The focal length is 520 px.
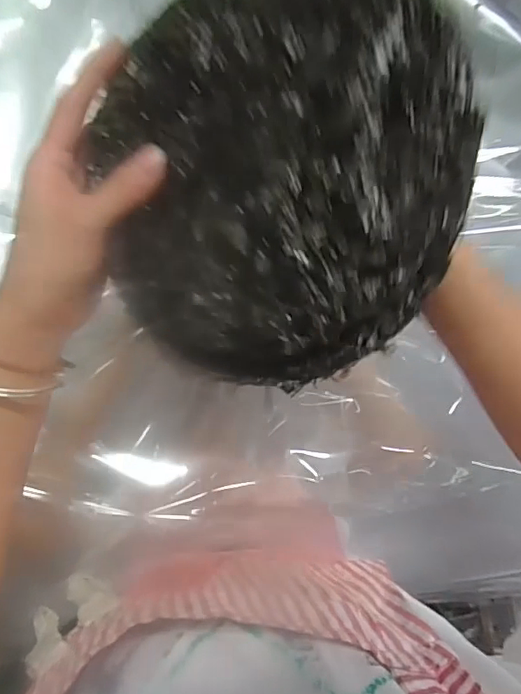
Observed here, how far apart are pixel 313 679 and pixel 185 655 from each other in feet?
0.216

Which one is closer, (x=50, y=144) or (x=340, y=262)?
(x=340, y=262)

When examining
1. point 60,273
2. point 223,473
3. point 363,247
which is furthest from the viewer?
point 223,473

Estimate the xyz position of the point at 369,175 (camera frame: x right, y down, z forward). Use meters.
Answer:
(0.051, -0.081, 0.255)

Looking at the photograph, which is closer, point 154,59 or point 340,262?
point 340,262

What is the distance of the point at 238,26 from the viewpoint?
11.02 inches

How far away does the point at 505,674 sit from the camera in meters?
0.243

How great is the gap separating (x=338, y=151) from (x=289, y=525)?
1.280 ft

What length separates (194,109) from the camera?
0.292 meters

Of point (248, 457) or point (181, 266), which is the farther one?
point (248, 457)

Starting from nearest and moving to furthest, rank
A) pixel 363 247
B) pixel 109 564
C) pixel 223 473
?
pixel 363 247
pixel 109 564
pixel 223 473

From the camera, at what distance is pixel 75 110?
0.963ft

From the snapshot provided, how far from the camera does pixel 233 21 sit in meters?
0.281

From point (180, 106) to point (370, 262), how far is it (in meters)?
0.141

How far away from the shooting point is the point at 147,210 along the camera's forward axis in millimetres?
295

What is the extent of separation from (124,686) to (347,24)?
0.332 m

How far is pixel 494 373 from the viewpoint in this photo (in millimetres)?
334

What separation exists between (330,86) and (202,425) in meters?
0.358

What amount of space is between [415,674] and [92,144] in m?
0.327

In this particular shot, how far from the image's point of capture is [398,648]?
25.2 centimetres

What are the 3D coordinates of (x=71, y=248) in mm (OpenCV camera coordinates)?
(-105, -55, 284)

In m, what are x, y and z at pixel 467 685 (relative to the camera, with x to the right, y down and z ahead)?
(0.089, 0.147, 0.227)

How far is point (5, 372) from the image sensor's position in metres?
0.290
